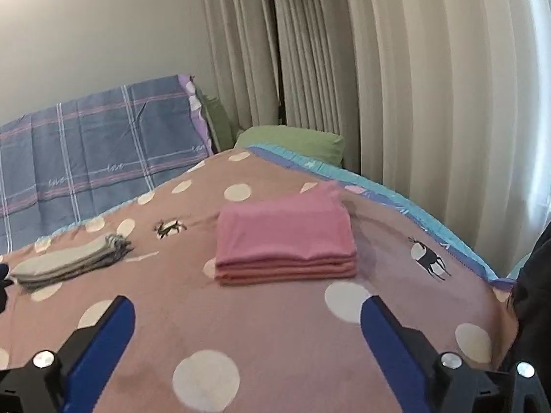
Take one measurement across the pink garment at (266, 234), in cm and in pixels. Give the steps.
Actual size ~ 20.2 cm
Edge pixels: (217, 237), (351, 229)
Size in pixels = sqrt((351 - 217)**2 + (237 - 229)**2) = 134 px
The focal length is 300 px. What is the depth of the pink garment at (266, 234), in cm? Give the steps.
Distance = focal length * actual size / size in pixels = 300 * 20.2 / 134 = 45.2 cm
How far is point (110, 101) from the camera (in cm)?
113.4
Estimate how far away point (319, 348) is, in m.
0.290
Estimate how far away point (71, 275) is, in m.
0.473
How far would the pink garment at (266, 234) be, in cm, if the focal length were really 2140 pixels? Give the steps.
Distance = focal length * actual size / size in pixels = 2140 * 20.2 / 134 = 322.6 cm
